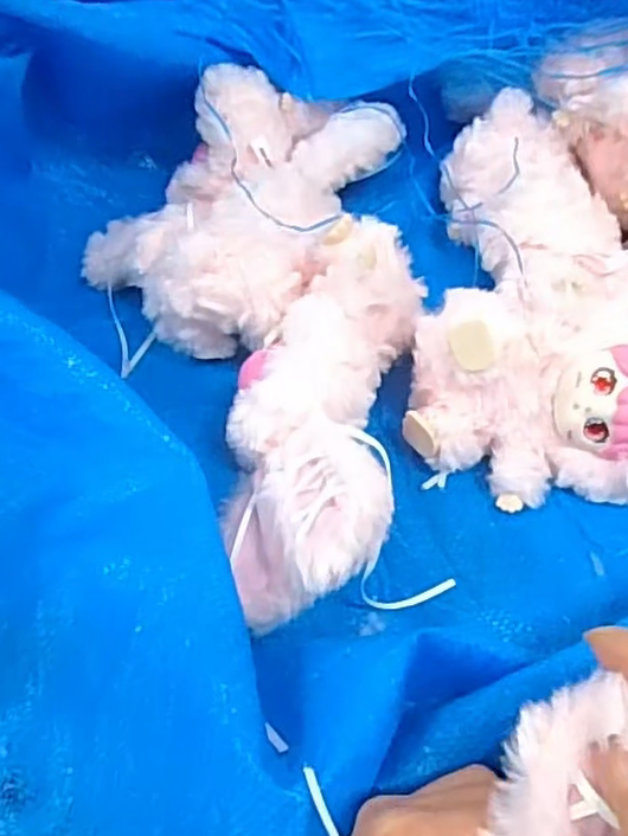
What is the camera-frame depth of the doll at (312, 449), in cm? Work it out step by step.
Edges: (346, 217), (286, 622)
Real span across the view ≈ 21.1 cm
Span in the image = √((346 - 286)² + (622 - 217)²) = 409 px
Focal length ≈ 770 px
Depth = focal length × real span / span in the image = 770 × 21.1 / 409 = 39.7 cm
